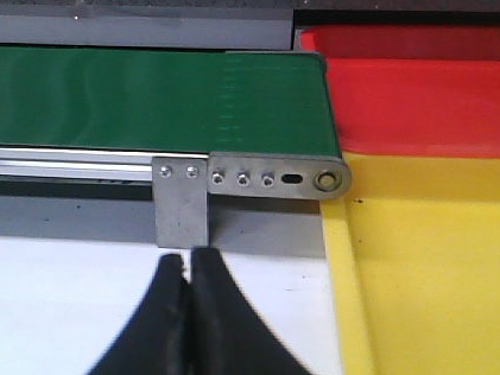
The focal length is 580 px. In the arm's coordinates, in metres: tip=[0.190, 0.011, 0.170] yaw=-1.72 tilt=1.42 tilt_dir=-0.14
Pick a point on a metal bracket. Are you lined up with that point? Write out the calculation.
Metal bracket: at (181, 192)
Where the gripper would land if lowered straight down: below the picture
Gap right in the picture ≈ -0.014 m
Gap up in the picture ≈ 0.202 m
Picture right, in the arm's axes = (cos(yaw), sin(yaw)) = (cos(-1.72), sin(-1.72)) = (-0.149, -0.989)
Picture up, in the arm's axes = (-sin(yaw), cos(yaw)) = (0.989, -0.149)
Move = gap right * picture right + gap up * picture up = -0.014 * (-0.149, -0.989) + 0.202 * (0.989, -0.149) = (0.202, -0.016) m
New position = tip + move = (0.190, 0.011) + (0.202, -0.016) = (0.392, -0.005) m
Distance to move = sqrt(0.202^2 + (-0.016)^2) = 0.203 m
Lined up (within 0.02 m)? 0.203 >= 0.02, so no
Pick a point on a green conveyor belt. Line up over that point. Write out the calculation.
Green conveyor belt: at (27, 96)
Where the gripper would land if lowered straight down: below the picture
Gap right in the picture ≈ -0.119 m
Gap up in the picture ≈ 0.282 m
Picture right, in the arm's axes = (cos(yaw), sin(yaw)) = (cos(-1.72), sin(-1.72)) = (-0.149, -0.989)
Picture up, in the arm's axes = (-sin(yaw), cos(yaw)) = (0.989, -0.149)
Move = gap right * picture right + gap up * picture up = -0.119 * (-0.149, -0.989) + 0.282 * (0.989, -0.149) = (0.297, 0.076) m
New position = tip + move = (0.190, 0.011) + (0.297, 0.076) = (0.487, 0.087) m
Distance to move = sqrt(0.297^2 + 0.076^2) = 0.307 m
Lined up before moving (within 0.02 m)? 0.307 >= 0.02, so no
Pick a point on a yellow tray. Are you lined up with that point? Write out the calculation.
Yellow tray: at (447, 248)
Where the gripper would land if lowered straight down: below the picture
Gap right in the picture ≈ 0.145 m
Gap up in the picture ≈ 0.197 m
Picture right, in the arm's axes = (cos(yaw), sin(yaw)) = (cos(-1.72), sin(-1.72)) = (-0.149, -0.989)
Picture up, in the arm's axes = (-sin(yaw), cos(yaw)) = (0.989, -0.149)
Move = gap right * picture right + gap up * picture up = 0.145 * (-0.149, -0.989) + 0.197 * (0.989, -0.149) = (0.173, -0.173) m
New position = tip + move = (0.190, 0.011) + (0.173, -0.173) = (0.363, -0.162) m
Distance to move = sqrt(0.173^2 + (-0.173)^2) = 0.245 m
Lined up (within 0.02 m)? 0.245 >= 0.02, so no
